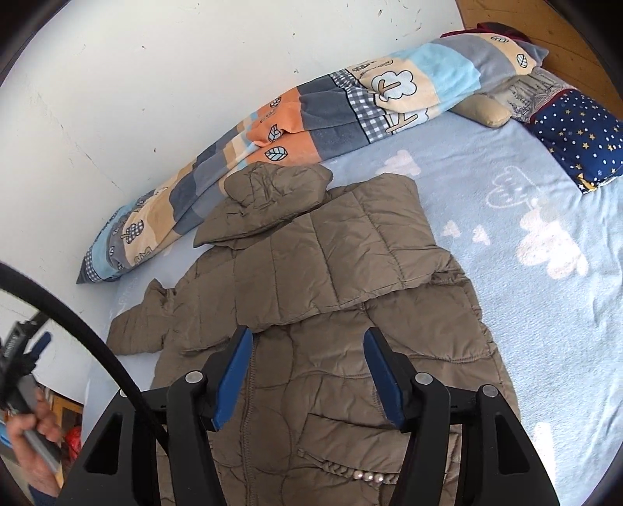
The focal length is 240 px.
**How much distance separates the camera from the spot at column 250, row 198?
(A) 44 inches
(B) 11 inches
(C) 18 inches
(D) 28 inches**
C

**camera distance: the spot at column 214, row 398 less than the spot at column 358, row 143?
(A) Yes
(B) No**
A

**Camera-to-spot at column 225, row 415 range?
(A) 2 inches
(B) 3 inches**
B

**what is distance of the spot at column 413, row 239 to the camera
(A) 19 inches
(B) 10 inches**
B

**Ranking the spot at column 260, row 248 and the spot at column 240, row 78 by distance from the camera, which comes out farther?
(A) the spot at column 260, row 248
(B) the spot at column 240, row 78**
B

**Compute the norm of the vector from the spot at column 240, row 78 to the spot at column 250, row 198.
(A) 25 inches
(B) 52 inches**
A

